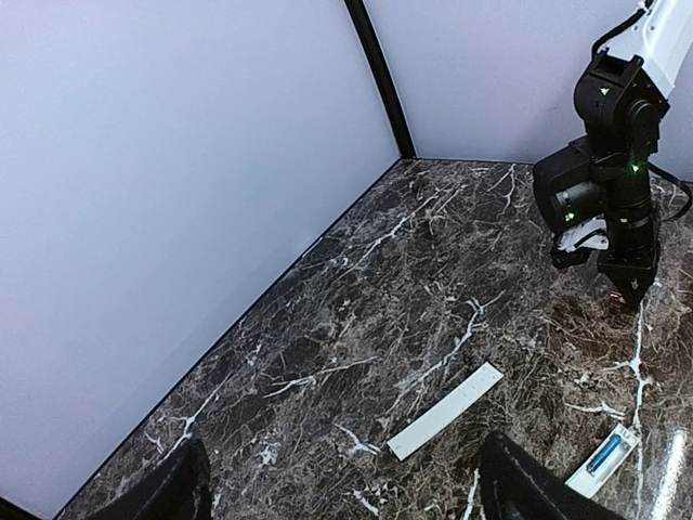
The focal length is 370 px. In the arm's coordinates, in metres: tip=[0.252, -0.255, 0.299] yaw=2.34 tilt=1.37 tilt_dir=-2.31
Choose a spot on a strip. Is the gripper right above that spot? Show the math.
Strip: pixel (427, 427)
Where the gripper would land: below the image
Error right in the image ≈ -0.005 m
Error up in the image ≈ 0.151 m
Image right, in the arm's axes = (cos(yaw), sin(yaw)) = (cos(2.34), sin(2.34)) = (-0.696, 0.718)
Image up, in the arm's axes = (-sin(yaw), cos(yaw)) = (-0.718, -0.696)
Move = error right × image right + error up × image up = -0.005 × (-0.696, 0.718) + 0.151 × (-0.718, -0.696) = (-0.105, -0.109) m
New position = tip + move = (0.252, -0.255) + (-0.105, -0.109) = (0.147, -0.364) m
Length of the move = √((-0.105)² + (-0.109)²) = 0.151 m
Lined up (within 0.02 m)? 0.151 ≥ 0.02, so no
